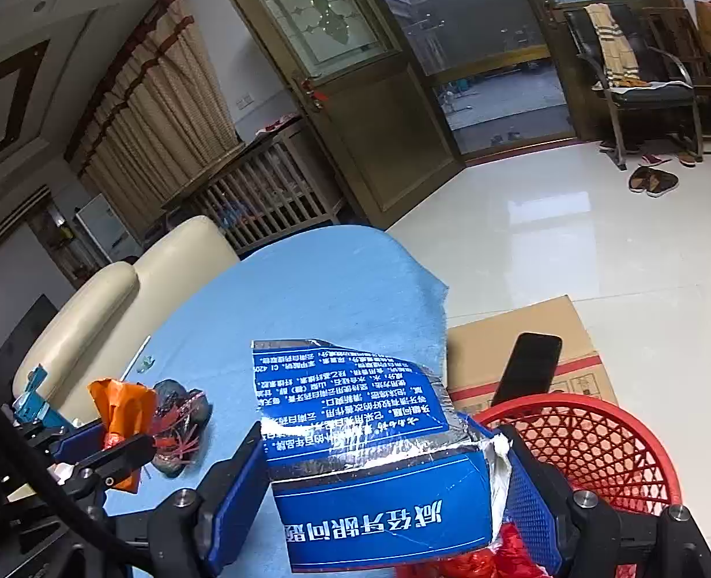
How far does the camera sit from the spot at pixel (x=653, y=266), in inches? In this image, the depth of the spot at pixel (x=653, y=266) is roughly 37.7 inches.
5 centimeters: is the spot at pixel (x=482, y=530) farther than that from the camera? yes
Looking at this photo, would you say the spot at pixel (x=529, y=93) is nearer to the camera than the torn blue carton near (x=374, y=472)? no
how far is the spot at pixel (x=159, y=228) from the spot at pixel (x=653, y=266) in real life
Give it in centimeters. Measured in 3D, the distance from the spot at pixel (x=653, y=266) to the spot at pixel (x=159, y=228) is 420.3 centimeters.
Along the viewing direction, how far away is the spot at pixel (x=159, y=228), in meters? The distance between the lens and the spot at pixel (x=159, y=228) is 3.519 meters.
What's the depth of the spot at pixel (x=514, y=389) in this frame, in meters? The distance between the lens and the spot at pixel (x=514, y=389) is 0.444 meters.
